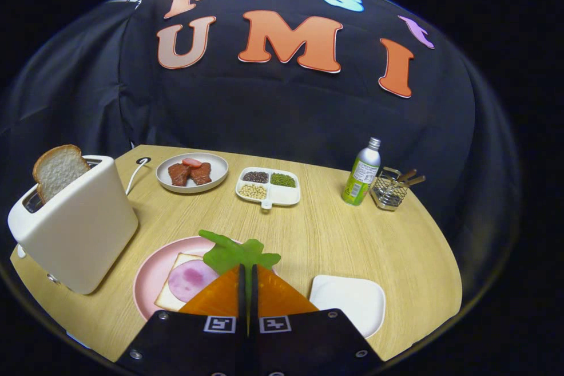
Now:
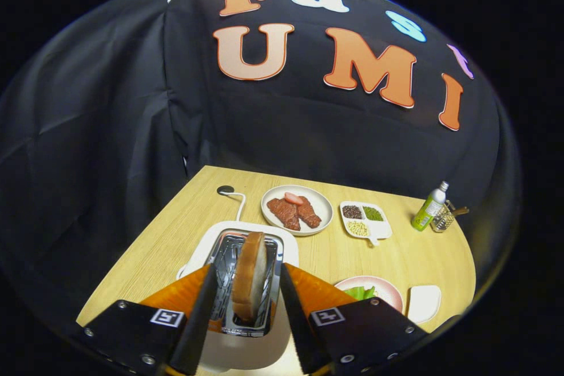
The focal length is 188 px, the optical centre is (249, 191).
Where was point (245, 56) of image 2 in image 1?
[177, 48]
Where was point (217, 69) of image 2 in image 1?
[157, 62]
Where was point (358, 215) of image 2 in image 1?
[262, 180]
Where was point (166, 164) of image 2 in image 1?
[115, 147]
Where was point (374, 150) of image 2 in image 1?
[302, 121]
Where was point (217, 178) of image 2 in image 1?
[144, 153]
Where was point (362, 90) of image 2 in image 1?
[277, 61]
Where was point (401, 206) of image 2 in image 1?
[333, 178]
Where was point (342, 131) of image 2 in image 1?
[263, 103]
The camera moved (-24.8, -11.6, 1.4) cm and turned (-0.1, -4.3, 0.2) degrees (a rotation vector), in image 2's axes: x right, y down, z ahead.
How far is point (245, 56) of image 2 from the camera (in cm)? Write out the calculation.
Match in image 1: (177, 48)
Lens distortion: too large to triangulate
Depth ~ 52.1 cm
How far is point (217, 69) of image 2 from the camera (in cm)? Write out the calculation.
Match in image 1: (157, 62)
Lens distortion: too large to triangulate
Depth ~ 59.8 cm
